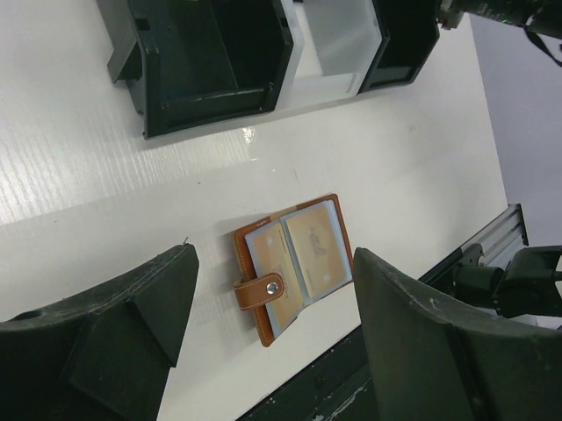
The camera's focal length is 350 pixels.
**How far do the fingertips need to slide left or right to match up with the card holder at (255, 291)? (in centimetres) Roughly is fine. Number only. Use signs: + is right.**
-2

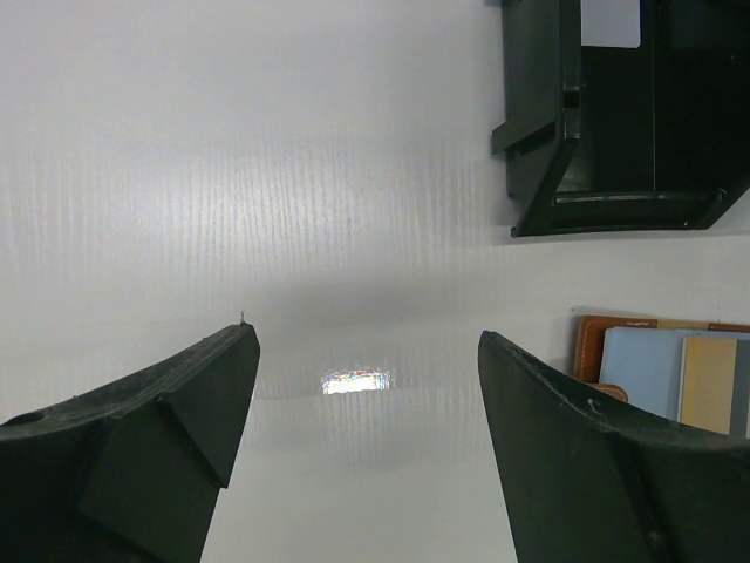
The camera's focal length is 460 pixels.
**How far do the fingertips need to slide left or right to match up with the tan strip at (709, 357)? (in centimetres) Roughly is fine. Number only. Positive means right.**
22

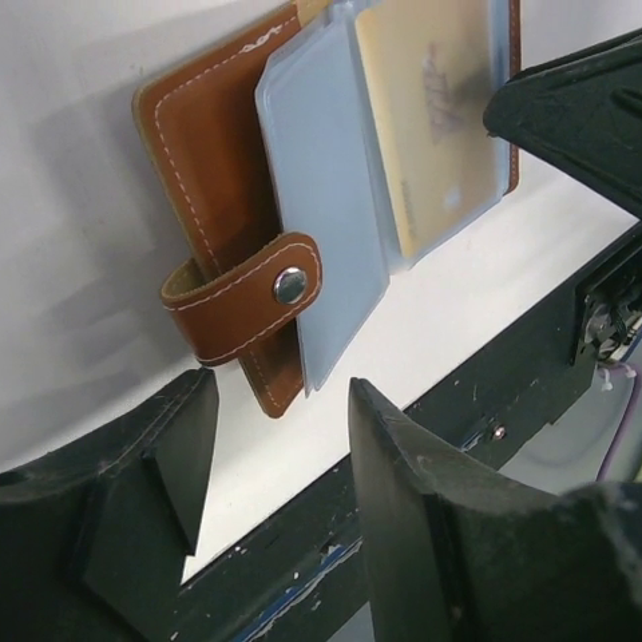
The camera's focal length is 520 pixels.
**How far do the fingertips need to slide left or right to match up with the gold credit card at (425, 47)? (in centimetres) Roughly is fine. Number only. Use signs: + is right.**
5

